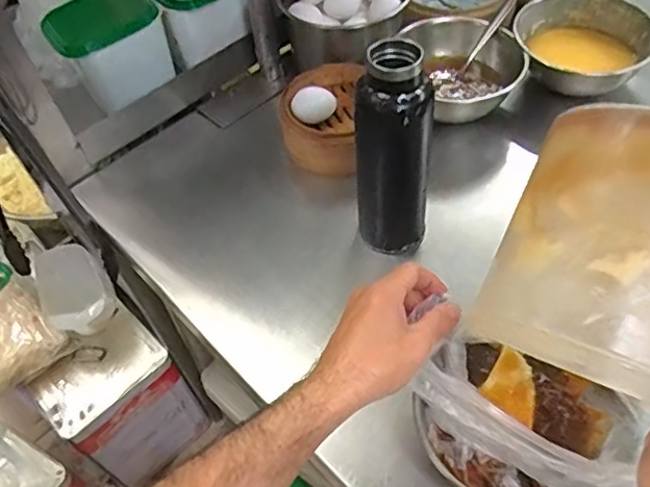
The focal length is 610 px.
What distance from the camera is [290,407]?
1.290 ft

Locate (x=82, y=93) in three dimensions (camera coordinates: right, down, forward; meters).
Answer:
(-0.326, -0.203, 0.820)

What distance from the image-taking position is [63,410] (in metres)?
1.112

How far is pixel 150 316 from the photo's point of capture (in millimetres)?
1025

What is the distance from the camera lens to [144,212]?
80.6 cm

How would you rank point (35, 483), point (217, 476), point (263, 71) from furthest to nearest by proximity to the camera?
1. point (35, 483)
2. point (263, 71)
3. point (217, 476)

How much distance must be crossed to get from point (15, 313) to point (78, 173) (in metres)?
0.487

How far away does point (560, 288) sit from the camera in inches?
12.79

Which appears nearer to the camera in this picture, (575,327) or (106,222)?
(575,327)

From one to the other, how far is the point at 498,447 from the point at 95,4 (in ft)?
2.466

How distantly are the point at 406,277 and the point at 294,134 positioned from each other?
0.324 meters

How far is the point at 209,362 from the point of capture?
108.4 centimetres

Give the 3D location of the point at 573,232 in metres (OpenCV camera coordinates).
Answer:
(0.134, -0.006, 0.328)

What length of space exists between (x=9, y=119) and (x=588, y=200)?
0.578m

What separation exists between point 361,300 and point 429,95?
20.6 cm

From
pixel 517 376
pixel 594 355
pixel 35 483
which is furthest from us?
pixel 35 483

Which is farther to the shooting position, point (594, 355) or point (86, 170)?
point (86, 170)

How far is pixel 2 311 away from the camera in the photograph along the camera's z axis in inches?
43.70

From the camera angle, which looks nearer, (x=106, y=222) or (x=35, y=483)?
(x=106, y=222)

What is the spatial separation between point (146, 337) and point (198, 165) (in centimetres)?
48.8

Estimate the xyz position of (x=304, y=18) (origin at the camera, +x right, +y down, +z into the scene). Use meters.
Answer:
(-0.026, -0.289, 0.778)

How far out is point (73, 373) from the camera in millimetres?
1163

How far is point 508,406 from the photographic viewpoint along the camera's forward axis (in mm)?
499
